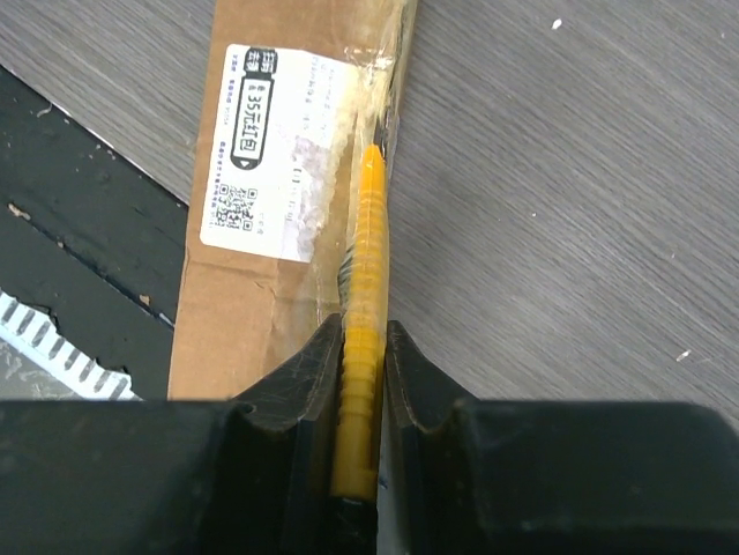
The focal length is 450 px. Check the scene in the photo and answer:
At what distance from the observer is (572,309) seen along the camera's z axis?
0.24 m

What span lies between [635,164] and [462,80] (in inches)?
3.93

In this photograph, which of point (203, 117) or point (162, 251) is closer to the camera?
point (203, 117)

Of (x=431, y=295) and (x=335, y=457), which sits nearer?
(x=335, y=457)

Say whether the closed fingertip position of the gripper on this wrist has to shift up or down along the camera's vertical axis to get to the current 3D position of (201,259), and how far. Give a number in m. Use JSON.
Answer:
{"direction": "up", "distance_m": 0.025}

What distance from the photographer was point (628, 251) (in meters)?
0.24

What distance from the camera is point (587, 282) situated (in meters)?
0.24

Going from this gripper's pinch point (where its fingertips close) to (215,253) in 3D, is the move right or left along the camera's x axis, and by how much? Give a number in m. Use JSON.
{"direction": "left", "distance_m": 0.056}

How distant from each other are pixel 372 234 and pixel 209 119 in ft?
0.29

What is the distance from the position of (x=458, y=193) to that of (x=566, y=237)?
61mm

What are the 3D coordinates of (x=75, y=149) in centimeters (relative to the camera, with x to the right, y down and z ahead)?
(-16.4, -7.0, 24.7)

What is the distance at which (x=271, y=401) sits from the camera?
7.9cm

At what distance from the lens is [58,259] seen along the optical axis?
25.2 centimetres

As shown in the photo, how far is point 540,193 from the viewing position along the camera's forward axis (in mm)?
236

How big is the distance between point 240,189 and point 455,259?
0.399 feet

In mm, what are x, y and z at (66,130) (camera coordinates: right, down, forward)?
(-168, -81, 247)

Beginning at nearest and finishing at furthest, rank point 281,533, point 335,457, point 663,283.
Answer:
1. point 281,533
2. point 335,457
3. point 663,283

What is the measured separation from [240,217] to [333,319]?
5.6 centimetres

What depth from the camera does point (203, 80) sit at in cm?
24.1

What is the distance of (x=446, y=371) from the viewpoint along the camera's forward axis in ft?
0.81

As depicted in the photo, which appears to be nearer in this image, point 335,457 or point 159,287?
point 335,457

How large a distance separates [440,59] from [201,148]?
0.14 m

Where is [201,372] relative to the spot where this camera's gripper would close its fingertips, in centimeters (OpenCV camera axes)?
(-6.3, 1.9, 2.5)

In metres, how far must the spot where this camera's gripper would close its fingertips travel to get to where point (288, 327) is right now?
0.03

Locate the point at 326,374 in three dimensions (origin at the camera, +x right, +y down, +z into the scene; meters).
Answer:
(-0.010, 0.020, 0.096)

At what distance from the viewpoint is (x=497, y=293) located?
0.24 metres

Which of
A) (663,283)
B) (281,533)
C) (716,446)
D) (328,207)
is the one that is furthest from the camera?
(663,283)
